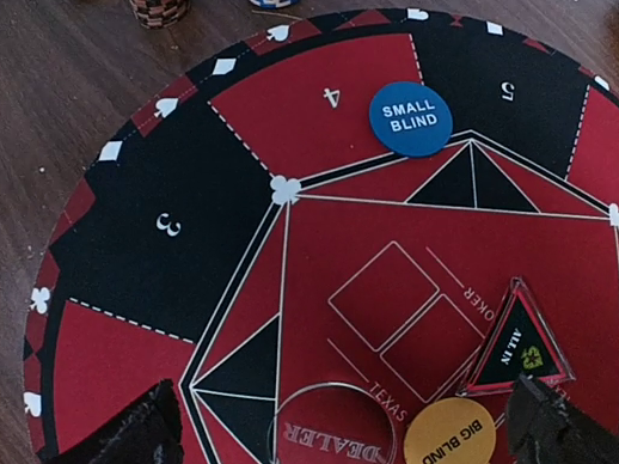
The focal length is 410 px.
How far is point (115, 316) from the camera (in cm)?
17.8
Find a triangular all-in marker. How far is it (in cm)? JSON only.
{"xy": [520, 345], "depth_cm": 18.8}
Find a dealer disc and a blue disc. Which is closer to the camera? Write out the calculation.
Dealer disc: at (333, 434), depth ≈ 17.0 cm
Blue disc: at (411, 118), depth ≈ 22.4 cm
Comparison: 17.0 < 22.4
Closer to the camera: dealer disc
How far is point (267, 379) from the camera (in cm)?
17.7
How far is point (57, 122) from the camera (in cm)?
21.1
